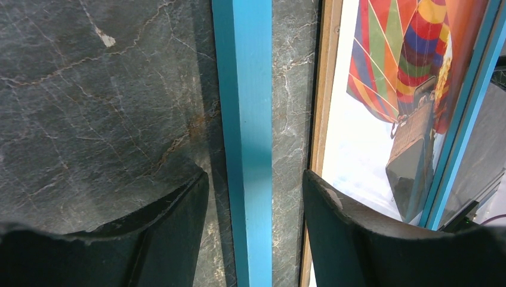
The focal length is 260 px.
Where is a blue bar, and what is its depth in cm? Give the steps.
Pixel: (490, 39)
Edges: (455, 111), (476, 118)
Size in pixels = sqrt((476 - 455)^2 + (118 - 111)^2) = 22 px
True size: about 2.6 cm
Depth = focal length * true size / size in pixels = 260 * 2.6 / 22 = 30.7 cm
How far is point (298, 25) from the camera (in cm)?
15.3
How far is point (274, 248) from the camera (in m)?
0.215
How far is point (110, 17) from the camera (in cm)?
10.1
